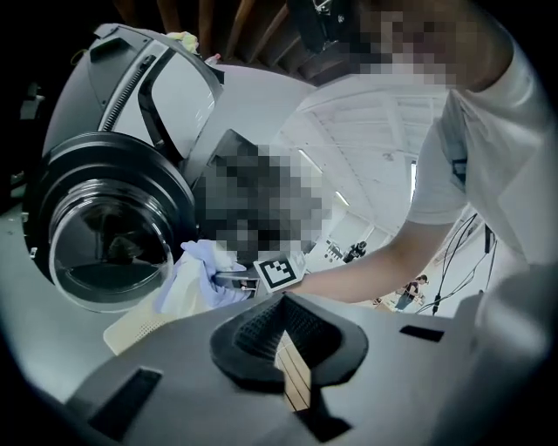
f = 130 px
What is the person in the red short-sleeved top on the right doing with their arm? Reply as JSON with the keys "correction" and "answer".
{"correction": "The top is white, not red.", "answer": "The person is reaching their arm toward the middle of the view."}
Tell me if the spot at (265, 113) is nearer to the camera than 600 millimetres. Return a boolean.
false
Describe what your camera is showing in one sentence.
A fisheye view shows a front-loading washing machine with a round door on the left, some bunched fabric near it, a black-and-white square marker in the middle, and a person in a white top reaching in from the right.
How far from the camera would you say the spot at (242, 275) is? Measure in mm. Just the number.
241
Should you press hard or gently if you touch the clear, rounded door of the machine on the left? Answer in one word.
Gently
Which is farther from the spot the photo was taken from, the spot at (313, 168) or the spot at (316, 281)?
spot at (313, 168)
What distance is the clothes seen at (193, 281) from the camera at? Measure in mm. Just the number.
225
